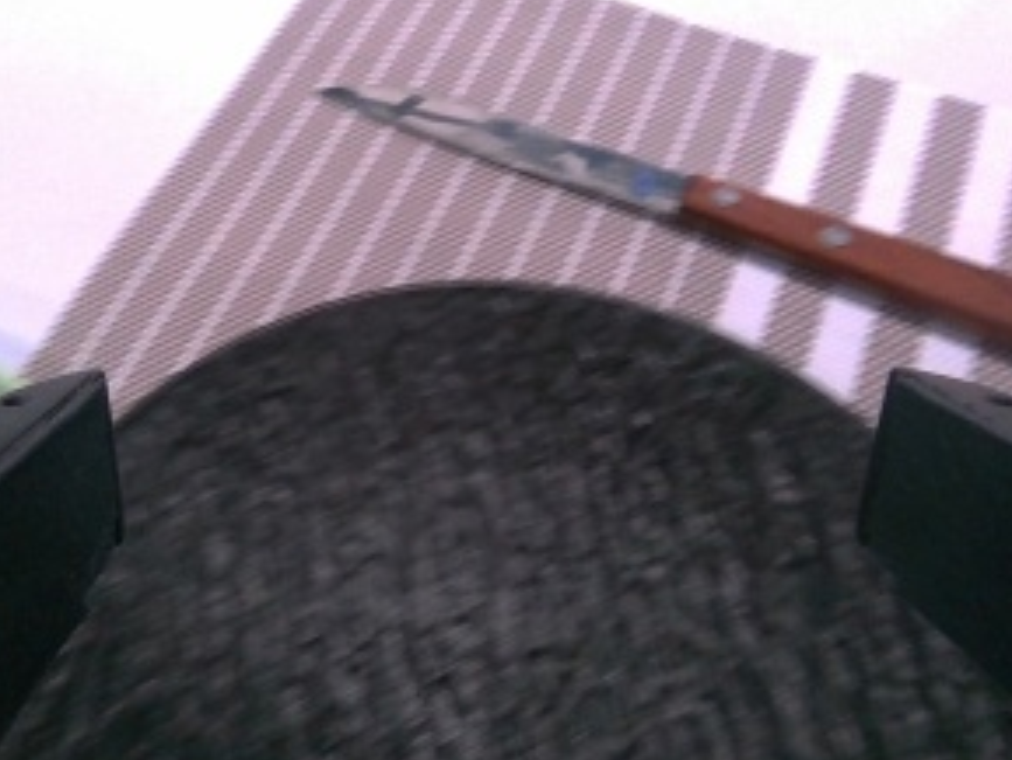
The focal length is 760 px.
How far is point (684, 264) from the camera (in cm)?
18.9
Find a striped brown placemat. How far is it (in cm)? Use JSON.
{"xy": [309, 208], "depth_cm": 20.5}
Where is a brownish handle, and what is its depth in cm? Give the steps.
Location: (1006, 306)
Edges: (889, 297), (907, 243)
Size in the image = √((907 - 889)² + (297 - 243)²) = 57 px
True size ≈ 1.3 cm
Depth = focal length · true size / size in the image = 760 · 1.3 / 57 = 17.3 cm
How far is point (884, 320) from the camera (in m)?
0.179
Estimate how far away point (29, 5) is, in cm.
24.8
